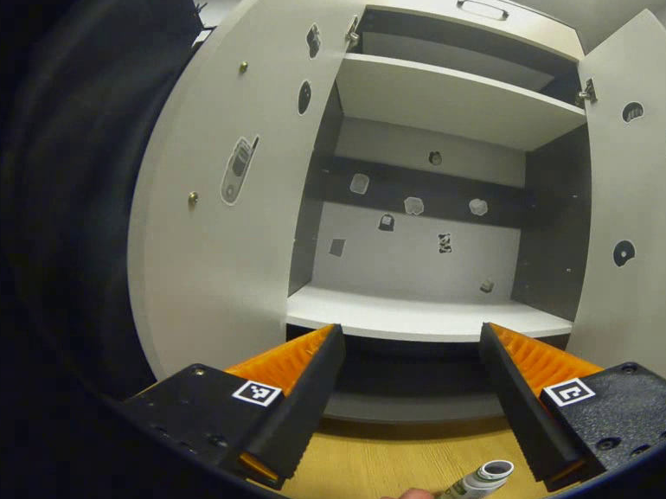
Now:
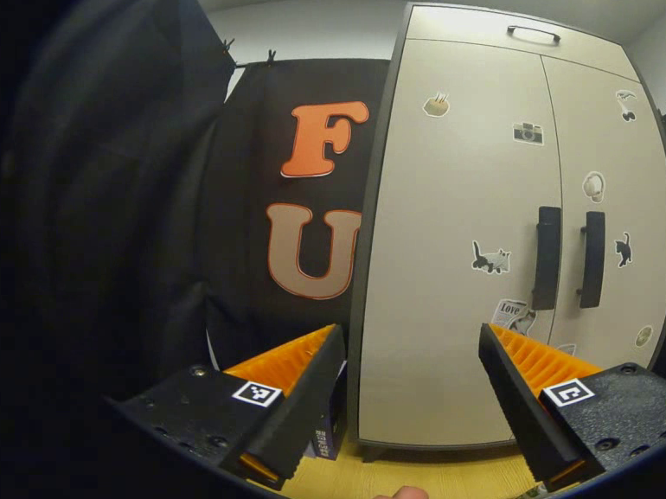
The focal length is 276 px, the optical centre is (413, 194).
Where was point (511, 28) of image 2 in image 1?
[461, 1]
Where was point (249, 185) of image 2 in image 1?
hidden
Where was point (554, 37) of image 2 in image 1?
[503, 13]
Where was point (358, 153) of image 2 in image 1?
hidden
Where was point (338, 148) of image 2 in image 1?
hidden
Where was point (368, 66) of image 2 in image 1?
hidden
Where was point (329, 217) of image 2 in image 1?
hidden
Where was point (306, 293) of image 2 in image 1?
hidden
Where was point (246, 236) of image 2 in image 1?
hidden
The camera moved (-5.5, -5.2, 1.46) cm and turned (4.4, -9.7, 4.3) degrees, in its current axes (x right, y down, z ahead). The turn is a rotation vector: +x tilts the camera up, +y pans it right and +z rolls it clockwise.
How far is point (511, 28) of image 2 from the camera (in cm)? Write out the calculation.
Same point in image 1: (461, 1)
Lens distortion: too large to triangulate
Depth by eye ≈ 44.4 cm
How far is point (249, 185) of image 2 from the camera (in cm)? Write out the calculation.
Same point in image 1: hidden, so can't triangulate
Depth by eye ≈ 76.4 cm
